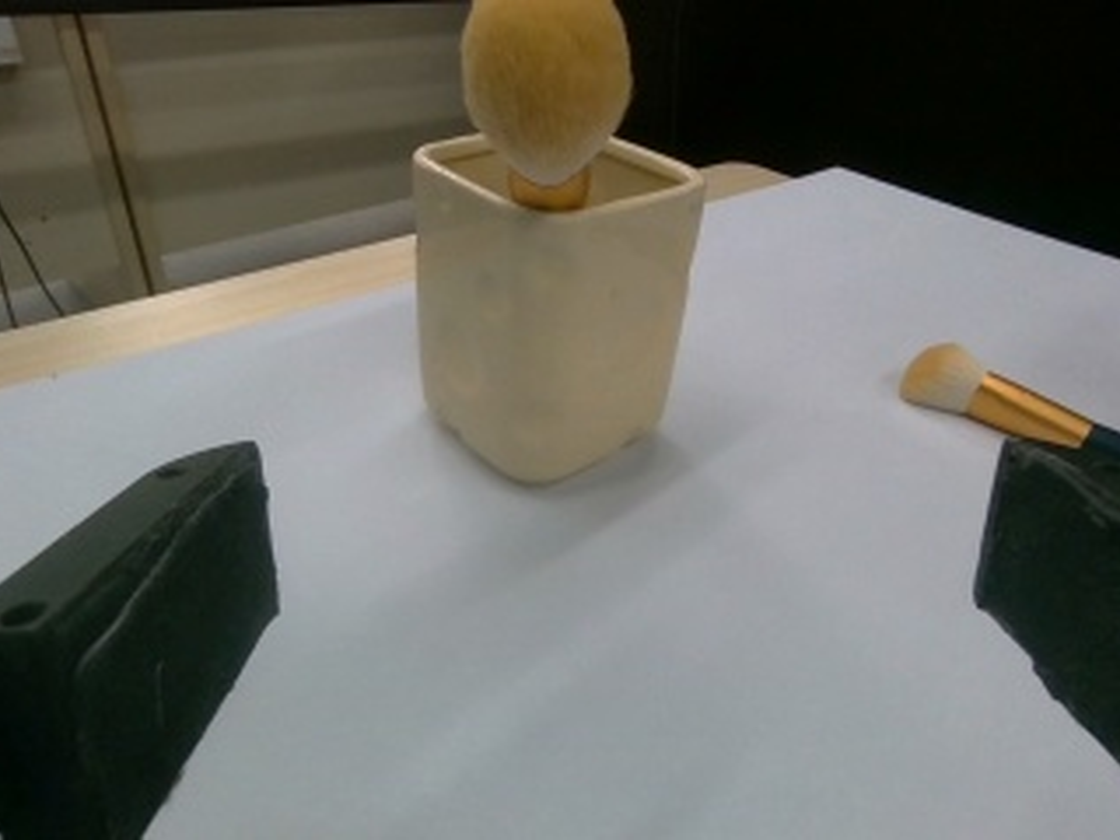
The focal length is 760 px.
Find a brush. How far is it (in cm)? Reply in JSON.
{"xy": [547, 54], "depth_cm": 16.8}
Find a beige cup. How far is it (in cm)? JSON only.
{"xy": [551, 288], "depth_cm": 23.2}
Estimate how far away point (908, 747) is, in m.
0.208
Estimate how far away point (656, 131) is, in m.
1.518
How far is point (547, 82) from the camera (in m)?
0.171
